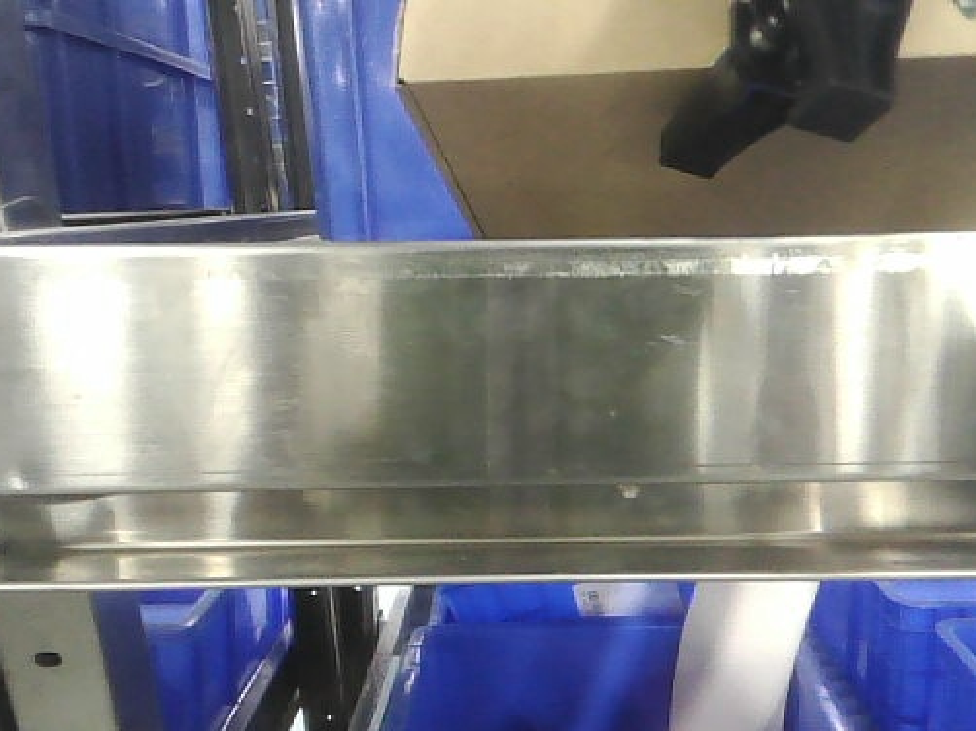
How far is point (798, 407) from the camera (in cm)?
26.8
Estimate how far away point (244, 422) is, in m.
0.27
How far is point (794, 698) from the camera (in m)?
0.81
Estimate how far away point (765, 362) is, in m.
0.26
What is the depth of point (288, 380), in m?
0.27
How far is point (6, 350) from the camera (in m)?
0.26
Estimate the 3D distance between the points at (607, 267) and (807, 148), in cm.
13.0
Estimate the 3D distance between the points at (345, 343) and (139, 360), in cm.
5.8
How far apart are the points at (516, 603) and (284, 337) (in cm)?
68.9
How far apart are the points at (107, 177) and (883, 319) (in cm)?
78.4
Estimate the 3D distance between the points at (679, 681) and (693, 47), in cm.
66.1
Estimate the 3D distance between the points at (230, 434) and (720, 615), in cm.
65.6
